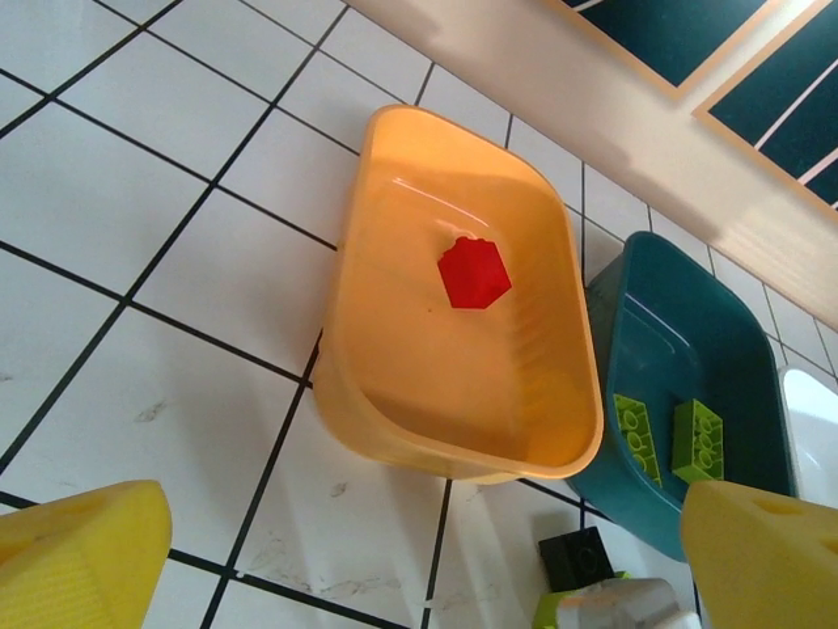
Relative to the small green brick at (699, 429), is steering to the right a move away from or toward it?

toward

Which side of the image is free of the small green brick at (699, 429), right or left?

left

